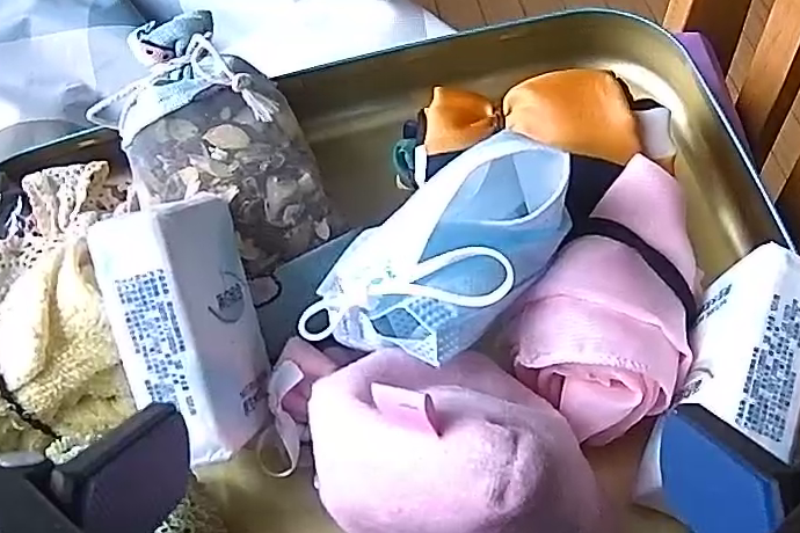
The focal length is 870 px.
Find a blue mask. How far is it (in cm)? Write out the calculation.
Pixel: (445, 277)
Opposite edges: (358, 349), (559, 148)
Apparent size = sqrt((559 - 358)^2 + (349 - 148)^2) = 284 px
True size: about 7.8 cm
Distance = focal length * true size / apparent size = 870 * 7.8 / 284 = 23.9 cm
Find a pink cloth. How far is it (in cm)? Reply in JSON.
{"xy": [468, 486], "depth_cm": 18.4}
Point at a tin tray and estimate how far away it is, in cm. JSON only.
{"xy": [654, 45], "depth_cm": 32.4}
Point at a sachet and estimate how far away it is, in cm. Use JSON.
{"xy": [225, 150], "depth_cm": 28.8}
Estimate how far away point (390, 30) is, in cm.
38.2
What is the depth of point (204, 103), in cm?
28.9
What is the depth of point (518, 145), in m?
0.230
